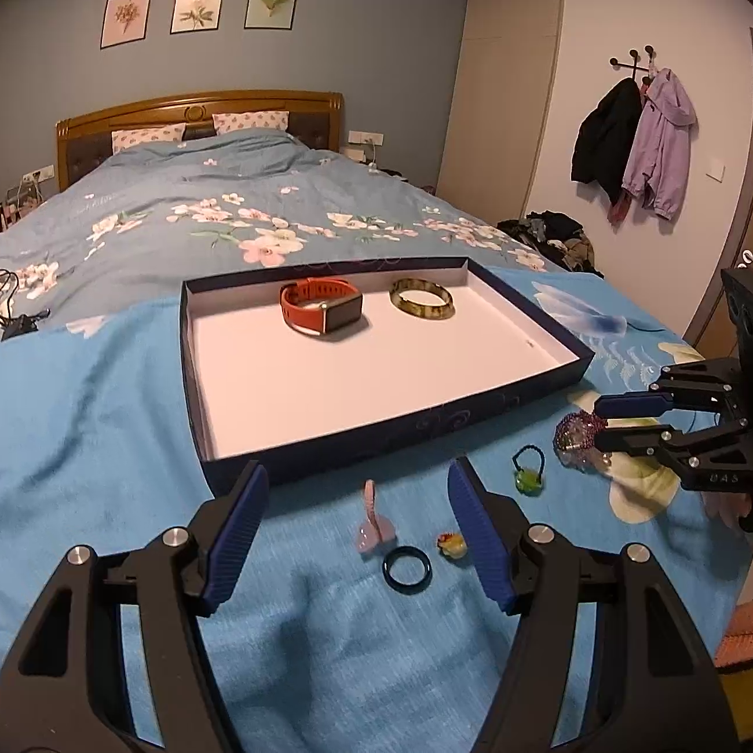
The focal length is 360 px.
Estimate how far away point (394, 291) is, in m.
0.327
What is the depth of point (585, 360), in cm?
24.6
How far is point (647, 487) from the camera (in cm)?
18.6
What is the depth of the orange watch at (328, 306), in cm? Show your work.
Physical size ≈ 6.3 cm
Edge pixels: (281, 306), (361, 306)
Apparent size = 361 - 281 = 80 px
Distance = focal length · physical size / apparent size = 360 · 6.3 / 80 = 28.4 cm
